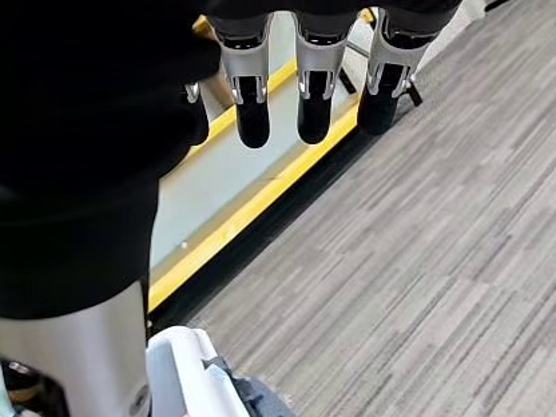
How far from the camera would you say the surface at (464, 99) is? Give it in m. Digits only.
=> 1.400
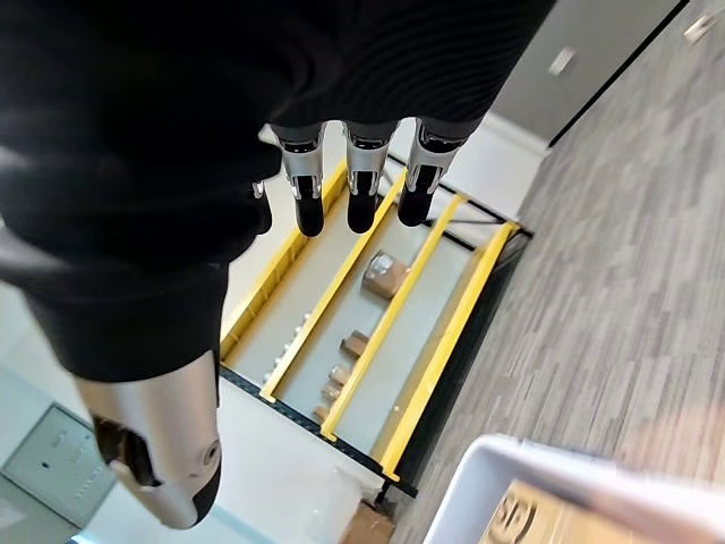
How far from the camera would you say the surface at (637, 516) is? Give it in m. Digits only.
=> 0.260
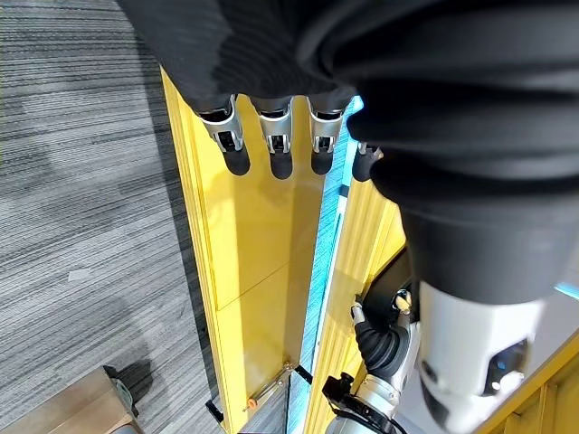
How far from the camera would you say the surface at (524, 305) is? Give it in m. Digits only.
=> 0.061
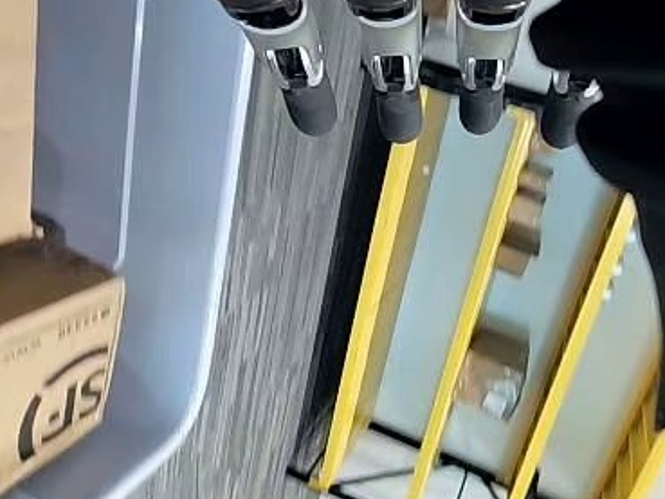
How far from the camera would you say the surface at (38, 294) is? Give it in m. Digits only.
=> 0.359
